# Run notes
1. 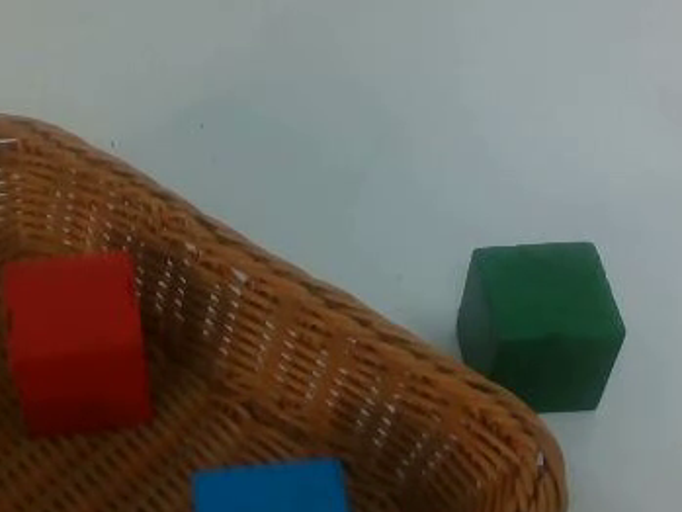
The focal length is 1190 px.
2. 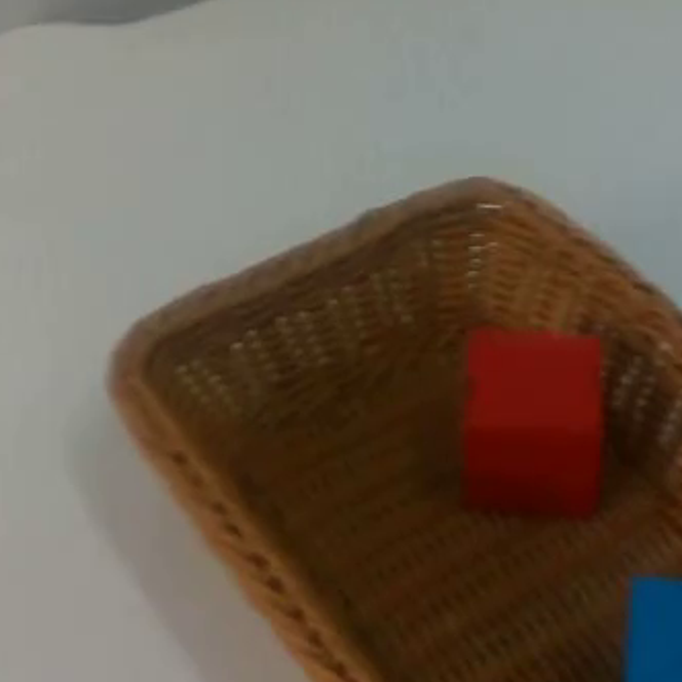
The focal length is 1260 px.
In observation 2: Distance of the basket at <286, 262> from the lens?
19.5 inches, roughly.
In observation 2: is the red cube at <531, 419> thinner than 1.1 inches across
No.
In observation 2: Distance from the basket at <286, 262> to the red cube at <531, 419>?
4.8 inches or so.
